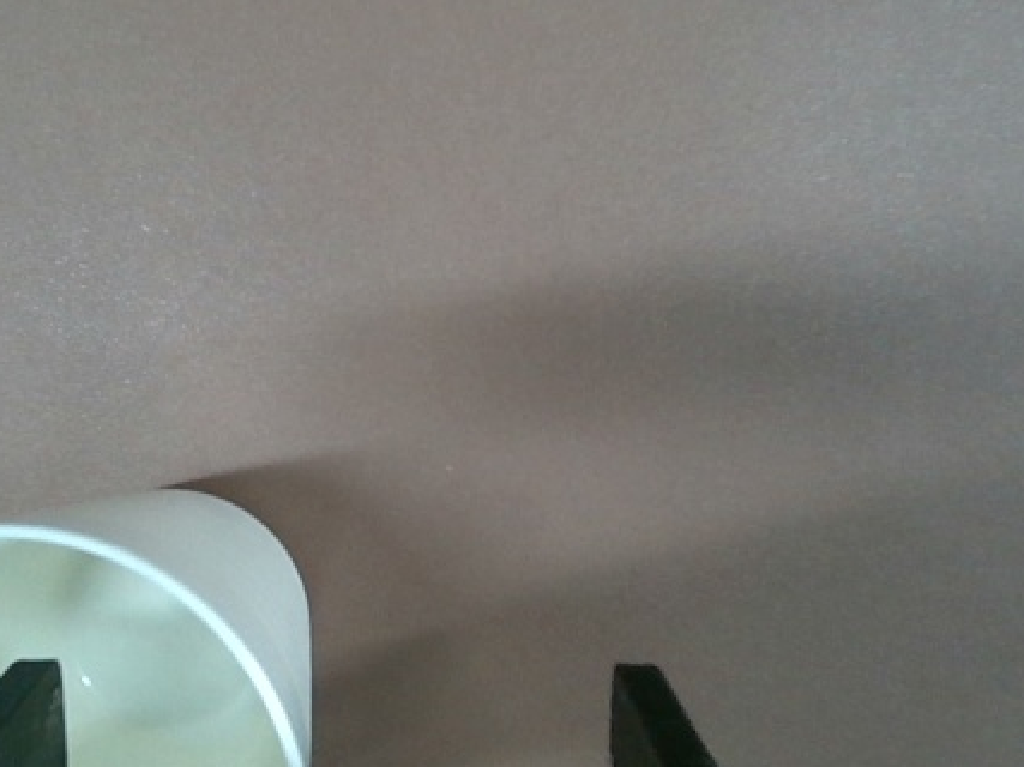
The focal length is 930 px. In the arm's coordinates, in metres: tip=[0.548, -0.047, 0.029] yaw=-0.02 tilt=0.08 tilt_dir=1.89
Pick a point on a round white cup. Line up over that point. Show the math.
Round white cup: pixel (183, 720)
Where the gripper would land: (337, 716)
Error right in the picture ≈ -0.037 m
Error up in the picture ≈ -0.015 m
Picture right, in the arm's axes = (cos(yaw), sin(yaw)) = (cos(-0.02), sin(-0.02)) = (1.000, -0.020)
Picture up, in the arm's axes = (-sin(yaw), cos(yaw)) = (0.020, 1.000)
Move = error right × picture right + error up × picture up = -0.037 × (1.000, -0.020) + (-0.015) × (0.020, 1.000) = (-0.037, -0.014) m
Target = tip + move = (0.548, -0.047) + (-0.037, -0.014) = (0.511, -0.061) m
Length of the move = √((-0.037)² + (-0.014)²) = 0.040 m
Lined up already (within 0.02 m)? 0.040 ≥ 0.02, so no
